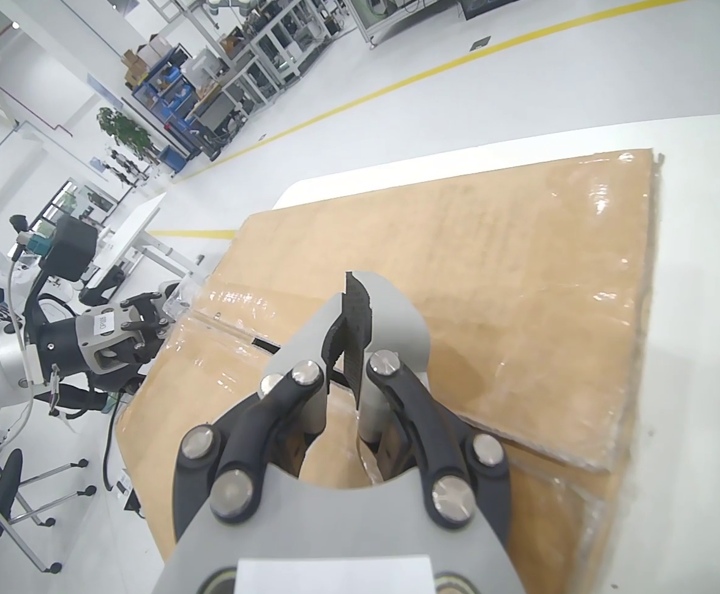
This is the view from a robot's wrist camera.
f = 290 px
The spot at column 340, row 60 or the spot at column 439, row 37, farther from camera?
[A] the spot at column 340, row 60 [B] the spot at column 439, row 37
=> A
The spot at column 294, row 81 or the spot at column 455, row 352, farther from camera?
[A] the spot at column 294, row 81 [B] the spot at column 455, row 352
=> A
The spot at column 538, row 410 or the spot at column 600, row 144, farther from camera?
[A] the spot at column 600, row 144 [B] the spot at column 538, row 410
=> A
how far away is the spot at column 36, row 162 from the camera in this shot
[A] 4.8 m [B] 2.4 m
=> A
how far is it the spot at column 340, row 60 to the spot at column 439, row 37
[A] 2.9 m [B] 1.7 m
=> B
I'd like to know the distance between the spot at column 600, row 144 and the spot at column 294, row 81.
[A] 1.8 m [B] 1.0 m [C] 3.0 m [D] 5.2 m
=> D
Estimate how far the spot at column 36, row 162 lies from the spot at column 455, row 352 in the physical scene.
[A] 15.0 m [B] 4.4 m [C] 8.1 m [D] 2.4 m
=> C
